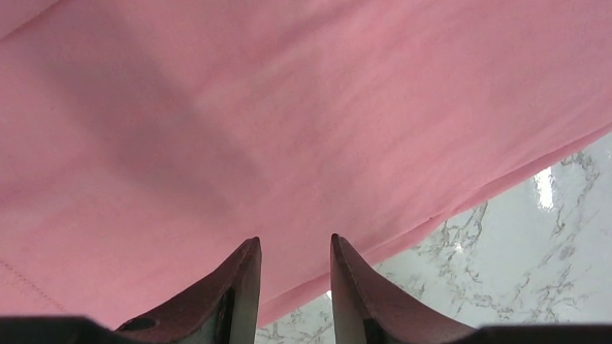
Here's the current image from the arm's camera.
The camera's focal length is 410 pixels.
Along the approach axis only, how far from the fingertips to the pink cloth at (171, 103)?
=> 1.6 in
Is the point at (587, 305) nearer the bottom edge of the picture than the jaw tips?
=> yep
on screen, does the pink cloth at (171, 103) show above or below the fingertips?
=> above
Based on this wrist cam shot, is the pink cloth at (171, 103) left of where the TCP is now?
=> yep
